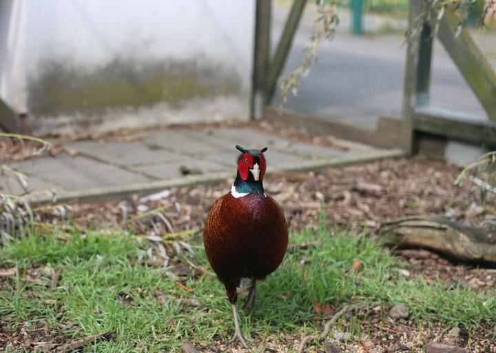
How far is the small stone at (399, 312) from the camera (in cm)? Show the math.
Edges: (388, 312), (409, 312)
Real size ≈ 9.8 cm
Size in pixels = 409 - 388 = 21 px
Focal length ≈ 700 px
Distance from the camera = focal length · real size / size in pixels = 700 · 9.8 / 21 = 326.7 cm
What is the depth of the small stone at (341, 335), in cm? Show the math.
Edges: (332, 335), (350, 337)
Real size ≈ 8.0 cm
Size in pixels = √((350 - 332)² + (337 - 335)²) = 18 px
Distance from the camera = focal length · real size / size in pixels = 700 · 8.0 / 18 = 311.1 cm
